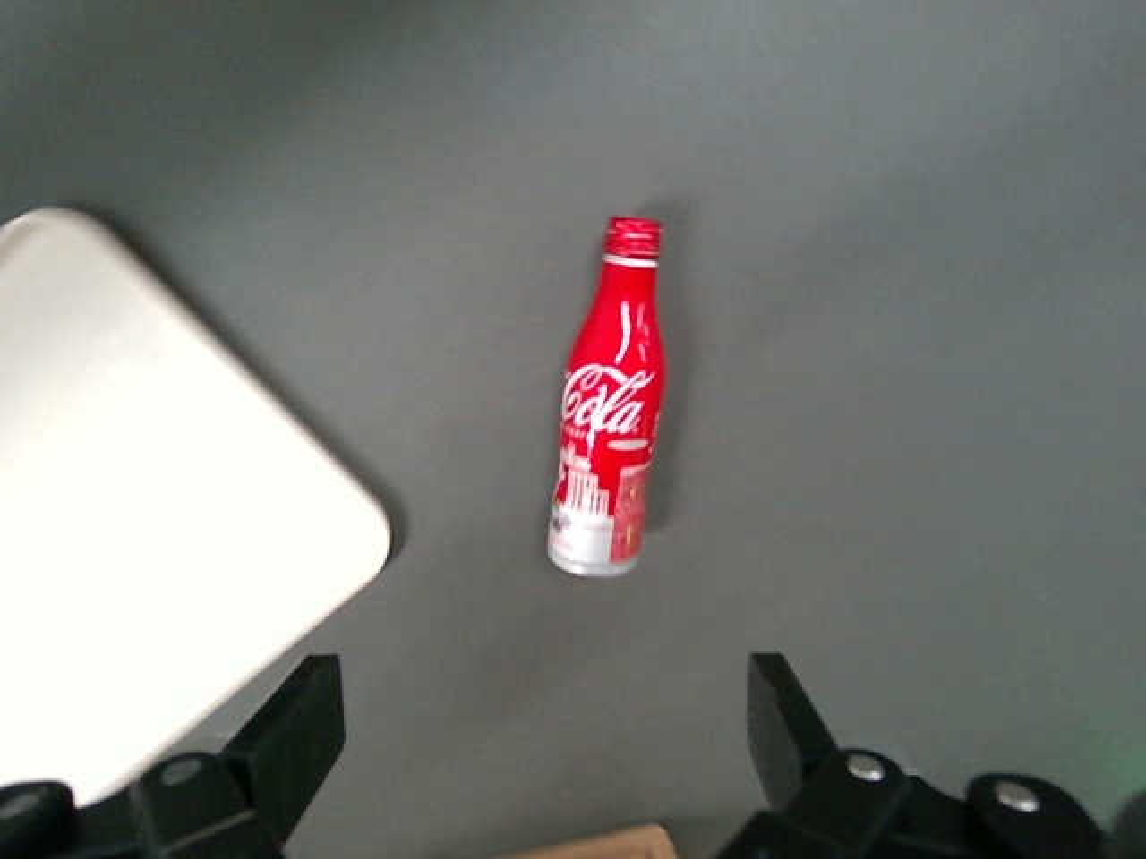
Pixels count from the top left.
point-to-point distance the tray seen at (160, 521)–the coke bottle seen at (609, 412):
28.7cm
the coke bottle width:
5.3cm
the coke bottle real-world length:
19.2cm
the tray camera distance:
41.9cm
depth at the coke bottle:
35.6cm
